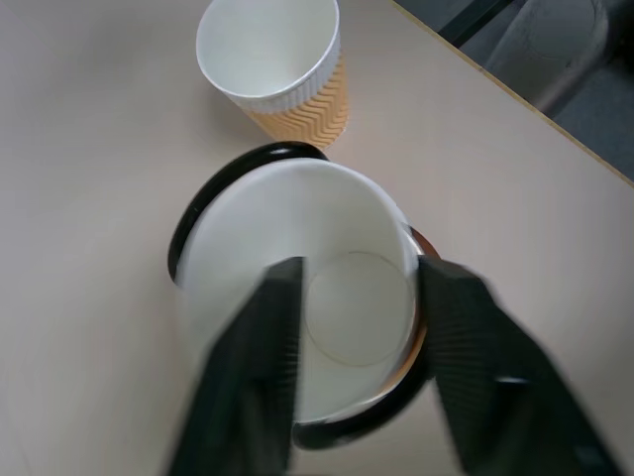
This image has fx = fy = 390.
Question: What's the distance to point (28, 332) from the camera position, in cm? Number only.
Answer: 27.3

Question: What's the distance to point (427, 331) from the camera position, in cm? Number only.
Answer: 8.9

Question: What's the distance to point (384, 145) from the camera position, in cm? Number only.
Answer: 24.2

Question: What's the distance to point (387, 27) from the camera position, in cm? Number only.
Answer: 25.8

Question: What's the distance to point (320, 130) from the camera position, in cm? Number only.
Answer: 22.6

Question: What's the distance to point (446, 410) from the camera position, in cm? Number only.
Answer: 8.3

